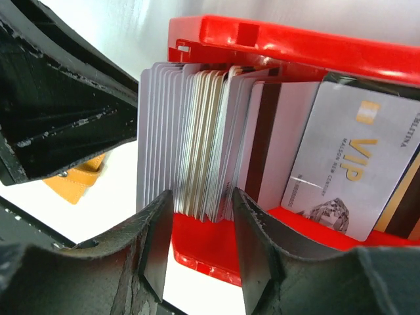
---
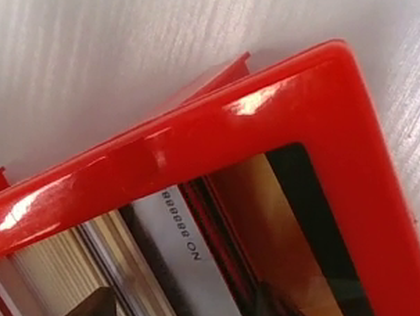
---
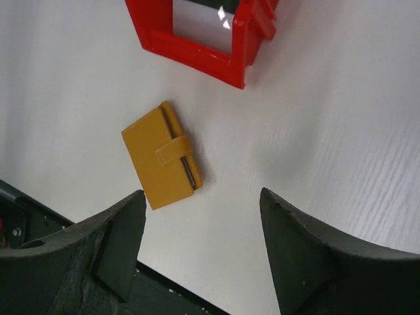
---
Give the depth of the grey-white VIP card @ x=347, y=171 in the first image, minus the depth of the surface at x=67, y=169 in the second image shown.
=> 0.051 m.
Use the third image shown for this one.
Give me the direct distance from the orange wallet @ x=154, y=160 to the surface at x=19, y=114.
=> 0.289 m.
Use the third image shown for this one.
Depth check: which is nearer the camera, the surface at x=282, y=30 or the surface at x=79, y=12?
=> The surface at x=282, y=30.
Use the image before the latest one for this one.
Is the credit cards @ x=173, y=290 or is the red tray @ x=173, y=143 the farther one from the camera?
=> The credit cards.
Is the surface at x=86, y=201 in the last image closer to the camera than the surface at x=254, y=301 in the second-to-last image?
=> No.
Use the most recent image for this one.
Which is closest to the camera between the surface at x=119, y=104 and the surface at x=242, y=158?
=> The surface at x=242, y=158.
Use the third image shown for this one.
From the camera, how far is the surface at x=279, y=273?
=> 0.111 m.
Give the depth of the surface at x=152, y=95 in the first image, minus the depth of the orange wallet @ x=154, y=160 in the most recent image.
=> -0.161 m.
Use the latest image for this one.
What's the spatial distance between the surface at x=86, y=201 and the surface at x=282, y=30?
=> 0.330 m.
